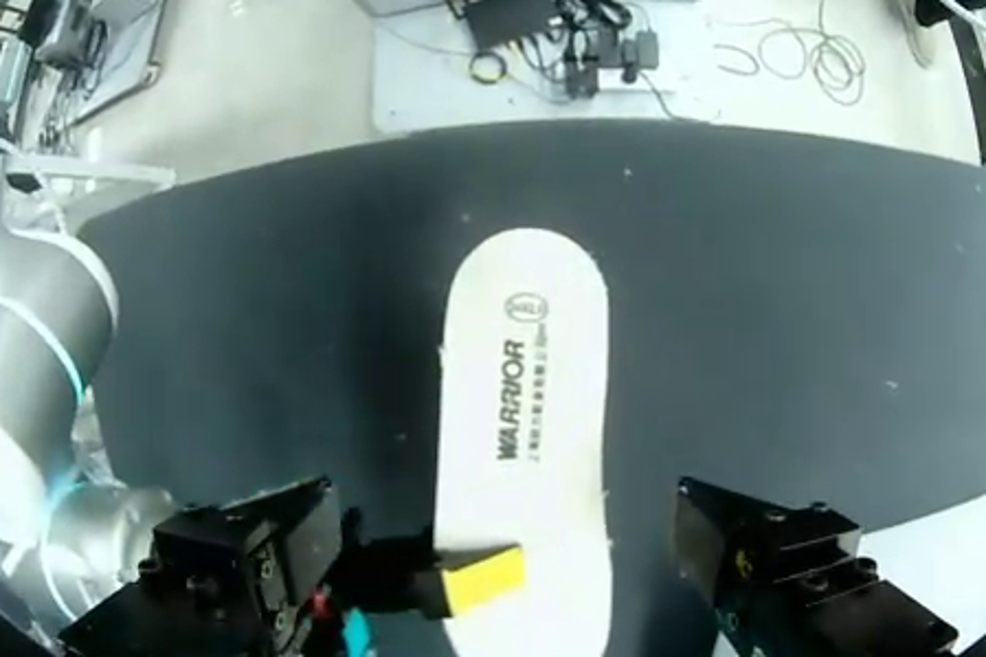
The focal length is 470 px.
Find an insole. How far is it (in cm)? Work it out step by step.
Location: (525, 308)
Edge pixels: (441, 467), (601, 464)
Span in the image = √((601 − 441)² + (467 − 464)²) = 160 px
Physical span ≈ 6.8 cm
Depth = focal length × physical span ÷ span in the image = 470 × 6.8 ÷ 160 = 20.0 cm
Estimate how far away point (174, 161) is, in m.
1.18
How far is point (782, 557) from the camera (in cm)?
5.9
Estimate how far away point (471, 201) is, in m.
0.34
